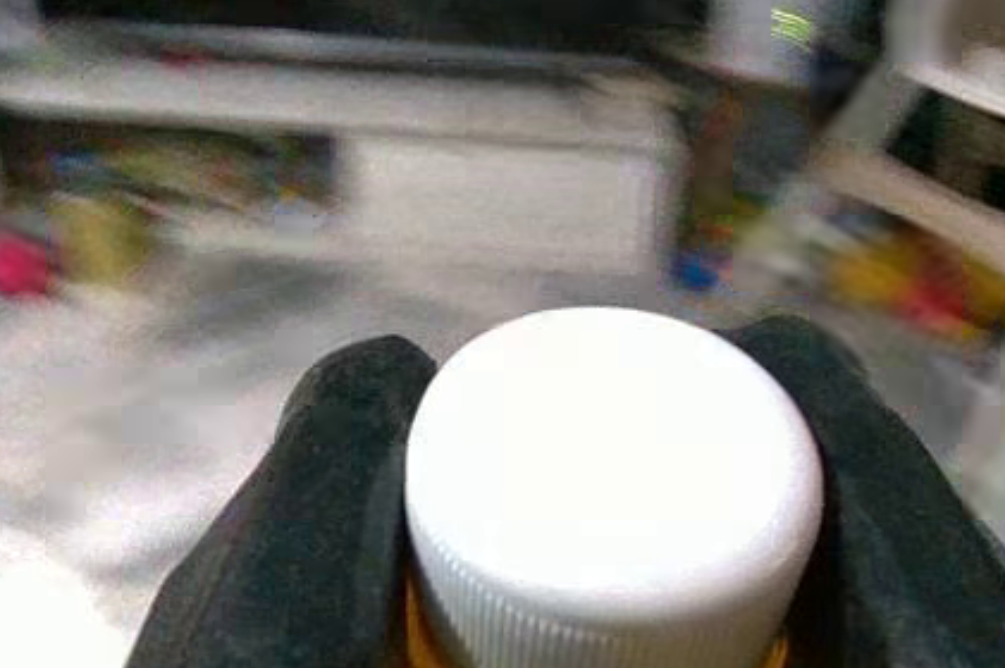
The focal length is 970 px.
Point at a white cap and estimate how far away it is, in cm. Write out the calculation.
Pixel: (617, 478)
Edges: (408, 447), (790, 597)
Span in the image = √((790 − 408)² + (597 − 447)²) = 410 px
Actual span ≈ 2.7 cm
Depth = focal length × actual span / span in the image = 970 × 2.7 / 410 = 6.4 cm
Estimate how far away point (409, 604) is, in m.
0.067
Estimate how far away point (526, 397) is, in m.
0.068
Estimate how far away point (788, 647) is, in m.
0.069
